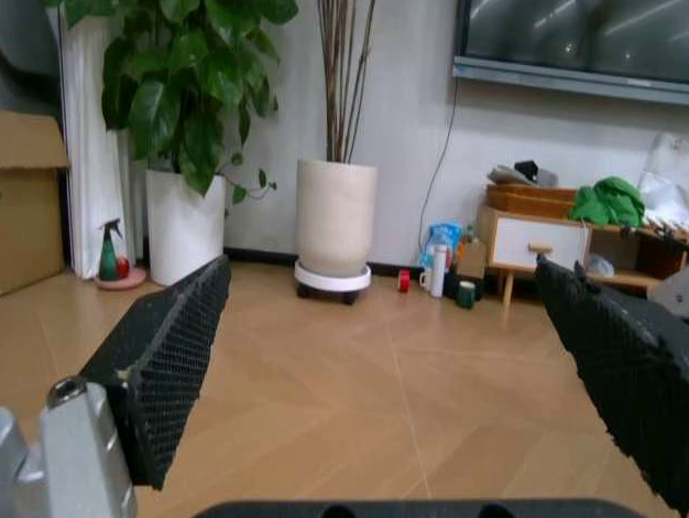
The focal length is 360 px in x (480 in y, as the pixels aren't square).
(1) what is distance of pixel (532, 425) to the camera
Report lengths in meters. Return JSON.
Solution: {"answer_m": 1.020}
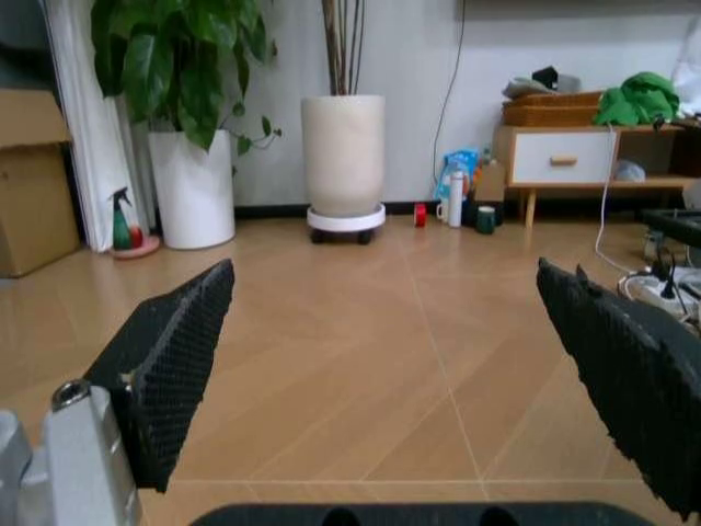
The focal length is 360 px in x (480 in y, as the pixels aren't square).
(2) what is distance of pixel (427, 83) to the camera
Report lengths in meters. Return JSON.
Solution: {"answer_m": 1.941}
